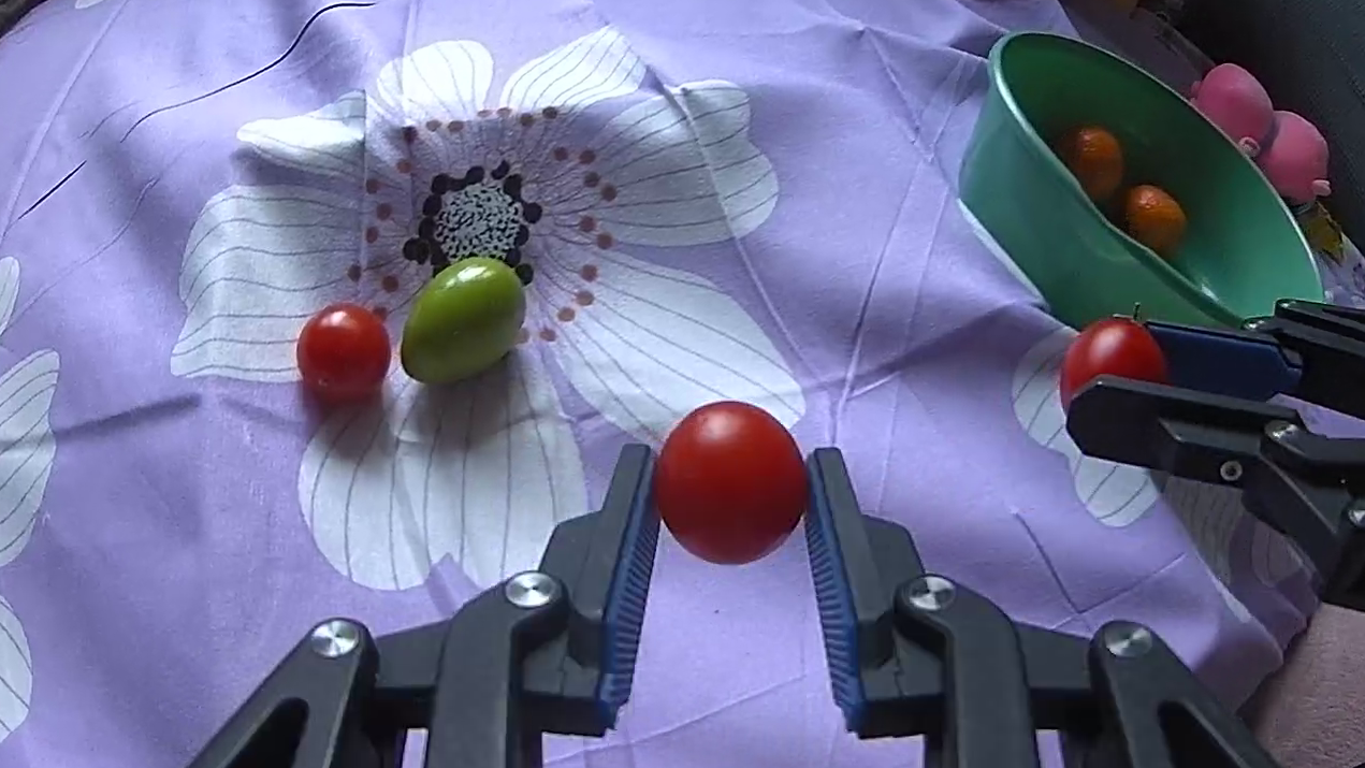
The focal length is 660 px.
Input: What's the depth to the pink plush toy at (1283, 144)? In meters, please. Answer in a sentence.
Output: Relative to the camera, the pink plush toy at (1283, 144) sits at a depth of 0.481 meters.
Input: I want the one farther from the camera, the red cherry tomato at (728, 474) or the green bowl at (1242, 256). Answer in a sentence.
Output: Of the red cherry tomato at (728, 474) and the green bowl at (1242, 256), the one farther from the camera is the green bowl.
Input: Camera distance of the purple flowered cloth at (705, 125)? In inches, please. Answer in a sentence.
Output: The camera is separated from the purple flowered cloth at (705, 125) by 10.2 inches.
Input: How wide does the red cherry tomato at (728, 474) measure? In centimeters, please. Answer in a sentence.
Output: The span of the red cherry tomato at (728, 474) from edge to edge is 2.7 centimeters.
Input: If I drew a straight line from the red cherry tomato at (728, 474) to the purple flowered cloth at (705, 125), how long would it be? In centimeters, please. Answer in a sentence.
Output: The 3D distance between the red cherry tomato at (728, 474) and the purple flowered cloth at (705, 125) comes to 18.4 centimeters.
